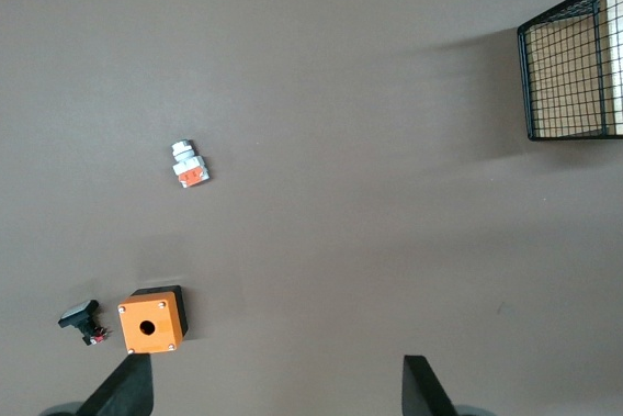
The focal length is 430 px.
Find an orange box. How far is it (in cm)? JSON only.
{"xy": [153, 313], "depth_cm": 59.6}
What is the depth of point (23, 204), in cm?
63.0
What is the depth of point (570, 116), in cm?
54.3
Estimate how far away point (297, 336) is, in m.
0.665
